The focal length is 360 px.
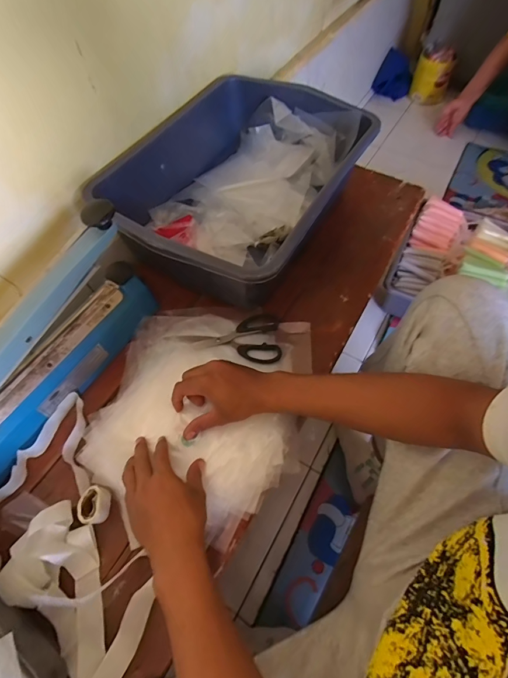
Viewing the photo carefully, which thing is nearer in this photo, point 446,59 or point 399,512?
point 399,512

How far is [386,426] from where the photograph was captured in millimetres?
437

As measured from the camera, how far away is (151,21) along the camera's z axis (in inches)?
24.33

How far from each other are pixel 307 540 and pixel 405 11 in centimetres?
217.2

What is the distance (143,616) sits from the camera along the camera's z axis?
16.08 inches

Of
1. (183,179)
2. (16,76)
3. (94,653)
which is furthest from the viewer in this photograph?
(183,179)

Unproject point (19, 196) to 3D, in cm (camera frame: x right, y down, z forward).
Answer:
(-34.7, -21.0, 53.5)

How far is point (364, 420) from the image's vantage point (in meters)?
0.45

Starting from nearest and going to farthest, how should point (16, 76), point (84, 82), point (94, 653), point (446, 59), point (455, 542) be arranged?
1. point (455, 542)
2. point (94, 653)
3. point (16, 76)
4. point (84, 82)
5. point (446, 59)

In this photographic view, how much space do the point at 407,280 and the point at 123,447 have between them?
80.2 centimetres

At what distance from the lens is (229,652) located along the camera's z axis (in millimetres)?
333

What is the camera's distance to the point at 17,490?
0.49 metres

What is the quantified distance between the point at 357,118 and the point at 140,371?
63.1 cm

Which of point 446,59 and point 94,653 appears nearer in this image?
point 94,653

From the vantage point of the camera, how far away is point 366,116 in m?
0.70

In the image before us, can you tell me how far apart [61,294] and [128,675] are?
1.516ft

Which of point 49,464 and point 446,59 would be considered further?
point 446,59

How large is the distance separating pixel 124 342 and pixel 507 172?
4.952 feet

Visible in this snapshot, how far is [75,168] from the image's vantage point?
23.08 inches

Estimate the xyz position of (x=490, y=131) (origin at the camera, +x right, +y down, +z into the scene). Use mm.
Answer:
(939, -821, 1436)

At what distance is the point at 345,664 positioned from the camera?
1.331ft

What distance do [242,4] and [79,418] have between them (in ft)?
3.01

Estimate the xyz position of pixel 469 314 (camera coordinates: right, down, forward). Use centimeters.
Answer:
(26.9, -3.0, 45.2)
